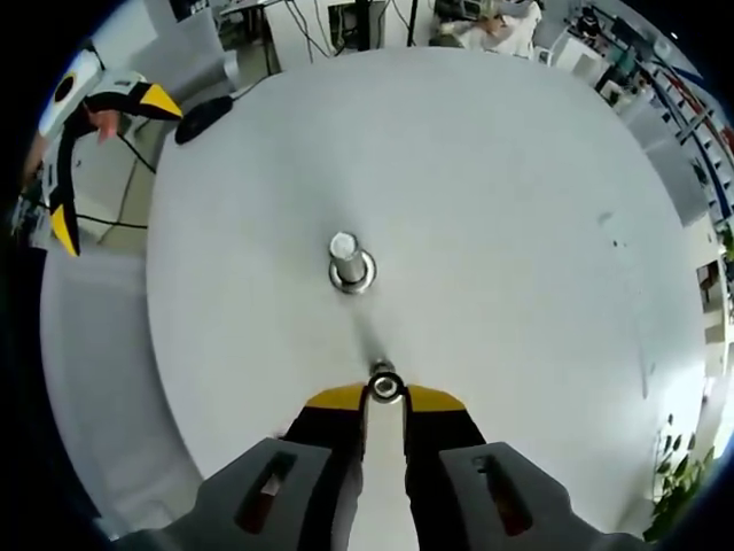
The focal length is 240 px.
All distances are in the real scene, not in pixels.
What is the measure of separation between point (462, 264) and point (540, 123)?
0.998 feet

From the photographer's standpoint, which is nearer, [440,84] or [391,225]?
[391,225]

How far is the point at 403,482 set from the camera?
6.21 inches

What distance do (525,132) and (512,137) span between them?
0.124 ft

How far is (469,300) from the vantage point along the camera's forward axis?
0.20m

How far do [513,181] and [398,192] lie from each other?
5.30 inches

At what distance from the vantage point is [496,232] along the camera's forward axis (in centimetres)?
21.0

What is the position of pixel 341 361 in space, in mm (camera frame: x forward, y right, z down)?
(184, -28, 63)

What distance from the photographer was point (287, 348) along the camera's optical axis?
185 mm

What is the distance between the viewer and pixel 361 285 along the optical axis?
0.18m

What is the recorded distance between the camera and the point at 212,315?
19.0cm

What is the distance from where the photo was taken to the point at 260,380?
0.18m

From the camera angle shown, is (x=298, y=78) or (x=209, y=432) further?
(x=298, y=78)

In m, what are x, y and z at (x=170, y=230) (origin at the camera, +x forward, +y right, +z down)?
(0.212, -0.252, -0.062)

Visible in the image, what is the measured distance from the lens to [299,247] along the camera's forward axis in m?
0.20

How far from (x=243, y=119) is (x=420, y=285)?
328 millimetres

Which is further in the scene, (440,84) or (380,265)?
(440,84)

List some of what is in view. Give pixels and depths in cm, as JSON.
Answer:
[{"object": "small washer", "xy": [384, 385], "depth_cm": 12.8}, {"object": "large upright bolt", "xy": [350, 262], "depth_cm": 13.9}]
